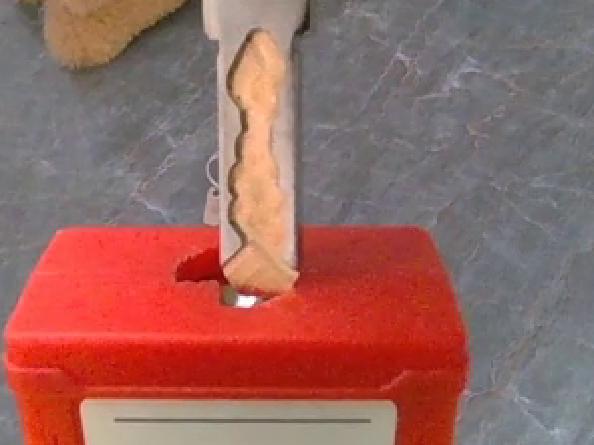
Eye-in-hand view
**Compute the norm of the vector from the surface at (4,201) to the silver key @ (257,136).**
32.2 centimetres.

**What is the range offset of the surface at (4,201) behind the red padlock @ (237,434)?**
29.2 centimetres.

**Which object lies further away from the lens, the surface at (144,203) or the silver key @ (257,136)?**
The surface at (144,203).

